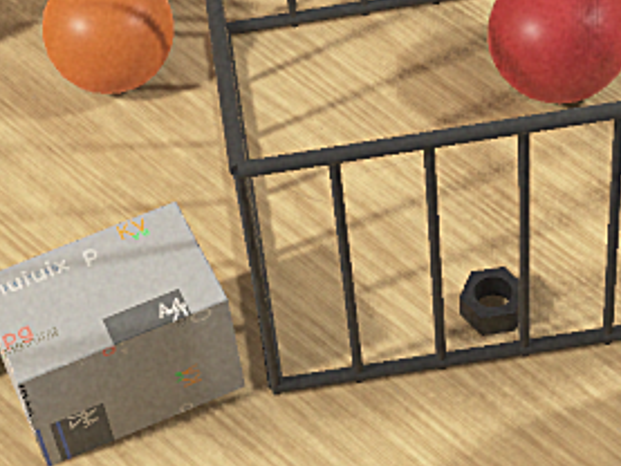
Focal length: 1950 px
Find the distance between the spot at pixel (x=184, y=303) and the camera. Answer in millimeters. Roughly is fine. 999mm
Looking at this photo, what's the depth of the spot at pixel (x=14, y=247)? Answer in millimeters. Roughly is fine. 1137mm
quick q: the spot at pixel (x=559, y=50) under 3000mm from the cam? yes
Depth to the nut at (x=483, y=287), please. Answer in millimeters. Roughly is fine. 1079mm
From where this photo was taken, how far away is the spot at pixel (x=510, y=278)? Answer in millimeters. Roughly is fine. 1071mm
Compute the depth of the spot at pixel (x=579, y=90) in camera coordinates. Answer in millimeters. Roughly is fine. 1132mm
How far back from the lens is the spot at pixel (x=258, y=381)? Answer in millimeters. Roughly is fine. 1063mm
